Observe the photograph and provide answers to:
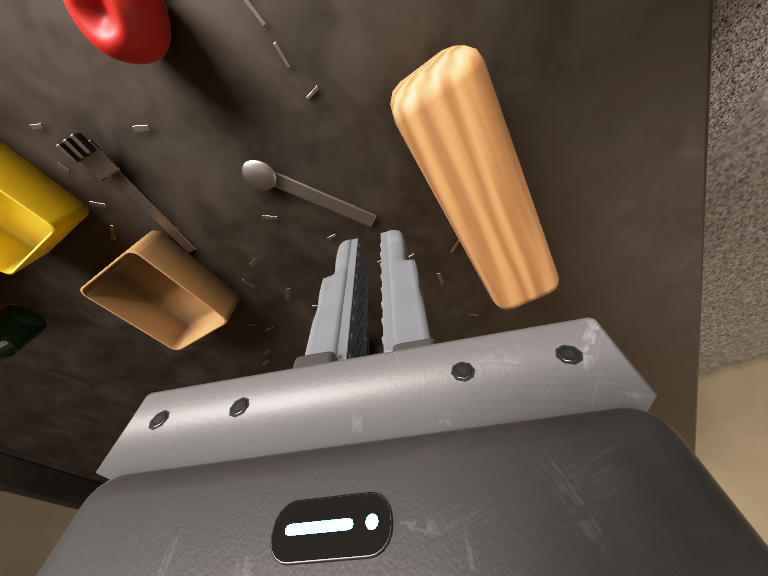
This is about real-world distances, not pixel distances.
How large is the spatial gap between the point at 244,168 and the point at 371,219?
0.459 ft

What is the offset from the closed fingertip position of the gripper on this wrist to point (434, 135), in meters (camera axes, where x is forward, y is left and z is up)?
(0.076, -0.043, 0.098)

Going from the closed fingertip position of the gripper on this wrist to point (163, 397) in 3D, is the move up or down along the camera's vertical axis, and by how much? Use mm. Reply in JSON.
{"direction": "down", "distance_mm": 46}

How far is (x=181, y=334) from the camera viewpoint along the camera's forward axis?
433 millimetres

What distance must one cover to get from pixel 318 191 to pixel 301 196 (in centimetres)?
2.0

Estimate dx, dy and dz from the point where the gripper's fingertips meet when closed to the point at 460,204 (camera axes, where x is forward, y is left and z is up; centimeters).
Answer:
(11.1, -7.2, 5.5)

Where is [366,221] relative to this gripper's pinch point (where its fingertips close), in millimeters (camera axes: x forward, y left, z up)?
(195, 15, 59)

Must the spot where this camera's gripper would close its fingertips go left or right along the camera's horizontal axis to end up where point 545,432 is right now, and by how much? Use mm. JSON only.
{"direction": "right", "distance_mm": 31}

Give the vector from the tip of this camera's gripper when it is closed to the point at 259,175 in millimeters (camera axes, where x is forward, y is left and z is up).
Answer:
(153, 122, 96)

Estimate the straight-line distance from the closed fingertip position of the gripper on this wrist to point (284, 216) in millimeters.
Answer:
234

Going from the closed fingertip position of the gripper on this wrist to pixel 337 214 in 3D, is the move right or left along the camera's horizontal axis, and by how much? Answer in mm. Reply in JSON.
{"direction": "left", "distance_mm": 49}

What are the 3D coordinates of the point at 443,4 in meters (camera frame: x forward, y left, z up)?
(0.239, -0.047, 0.226)

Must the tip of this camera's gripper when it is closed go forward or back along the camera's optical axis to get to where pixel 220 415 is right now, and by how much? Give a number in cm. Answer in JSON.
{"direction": "back", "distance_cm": 8.6}

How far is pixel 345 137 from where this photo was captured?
298 mm

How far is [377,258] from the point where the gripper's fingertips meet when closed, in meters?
0.234

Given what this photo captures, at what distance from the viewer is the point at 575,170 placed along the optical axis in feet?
1.054

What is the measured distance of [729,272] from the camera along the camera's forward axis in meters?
1.470

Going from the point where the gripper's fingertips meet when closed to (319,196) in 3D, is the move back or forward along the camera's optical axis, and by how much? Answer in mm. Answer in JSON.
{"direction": "forward", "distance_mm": 175}

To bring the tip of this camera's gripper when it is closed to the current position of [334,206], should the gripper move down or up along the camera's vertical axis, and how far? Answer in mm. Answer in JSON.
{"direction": "up", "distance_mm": 73}

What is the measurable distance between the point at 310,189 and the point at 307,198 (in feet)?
0.036
